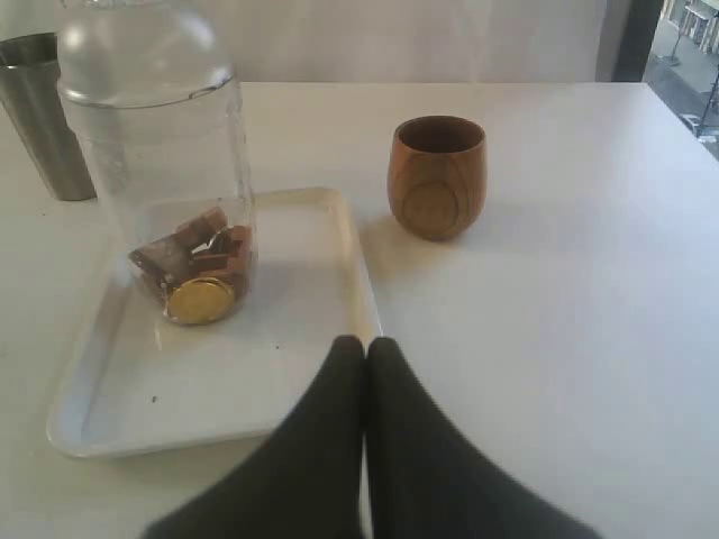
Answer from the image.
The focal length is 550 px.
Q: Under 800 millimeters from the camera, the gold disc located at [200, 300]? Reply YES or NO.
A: YES
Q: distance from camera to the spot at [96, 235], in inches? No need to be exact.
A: 18 inches
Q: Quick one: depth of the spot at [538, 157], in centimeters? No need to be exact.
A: 57 centimeters
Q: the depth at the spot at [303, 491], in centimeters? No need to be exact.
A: 6 centimeters
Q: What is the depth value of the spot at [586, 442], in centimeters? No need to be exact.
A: 30 centimeters
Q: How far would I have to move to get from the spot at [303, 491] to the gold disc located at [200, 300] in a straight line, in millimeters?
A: 305 millimeters
